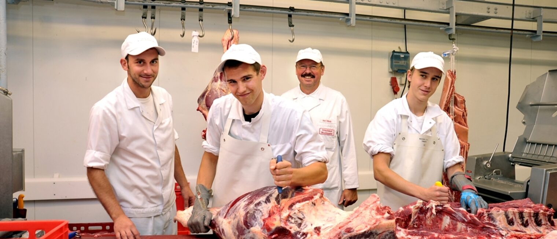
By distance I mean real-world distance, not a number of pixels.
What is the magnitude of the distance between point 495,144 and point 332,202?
116 inches

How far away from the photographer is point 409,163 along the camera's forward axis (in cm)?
272

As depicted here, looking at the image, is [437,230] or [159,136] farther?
[159,136]

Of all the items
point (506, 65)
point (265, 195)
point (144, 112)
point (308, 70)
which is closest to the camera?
point (265, 195)

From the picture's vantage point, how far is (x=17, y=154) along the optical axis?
7.07 ft

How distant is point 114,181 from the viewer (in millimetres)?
2391

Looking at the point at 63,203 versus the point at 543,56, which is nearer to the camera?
the point at 63,203

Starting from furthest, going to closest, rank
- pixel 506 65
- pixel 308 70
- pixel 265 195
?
pixel 506 65, pixel 308 70, pixel 265 195

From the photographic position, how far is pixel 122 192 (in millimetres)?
2389

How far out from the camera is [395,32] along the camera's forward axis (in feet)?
15.7

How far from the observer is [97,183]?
87.3 inches

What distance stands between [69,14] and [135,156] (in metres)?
2.28

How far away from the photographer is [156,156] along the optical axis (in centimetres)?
248

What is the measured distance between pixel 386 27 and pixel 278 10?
149cm

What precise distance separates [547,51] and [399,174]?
158 inches

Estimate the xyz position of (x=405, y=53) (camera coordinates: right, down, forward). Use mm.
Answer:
(1477, -770, 4676)

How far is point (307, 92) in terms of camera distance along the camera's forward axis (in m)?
3.79

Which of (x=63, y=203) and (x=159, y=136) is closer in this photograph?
(x=159, y=136)

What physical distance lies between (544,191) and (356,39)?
9.07 ft

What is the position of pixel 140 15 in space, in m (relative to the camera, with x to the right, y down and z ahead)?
(-1.40, -1.06, 4.07)

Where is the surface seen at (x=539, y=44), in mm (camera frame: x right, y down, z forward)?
(3454, -990, 5309)

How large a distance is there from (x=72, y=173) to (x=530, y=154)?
4.06 metres

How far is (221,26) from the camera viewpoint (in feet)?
14.0
